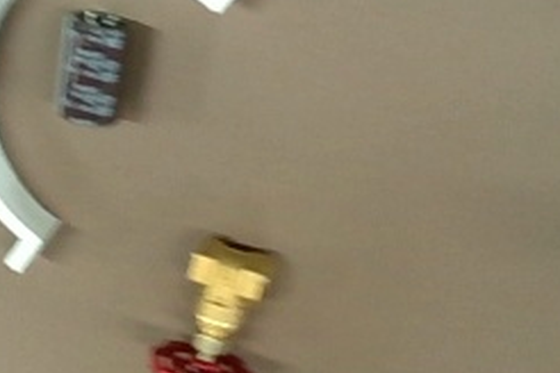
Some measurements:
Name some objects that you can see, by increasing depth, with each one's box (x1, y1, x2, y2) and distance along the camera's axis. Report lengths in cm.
- small black component: [57, 11, 130, 125]; 38.3 cm
- brass valve: [187, 237, 275, 359]; 41.4 cm

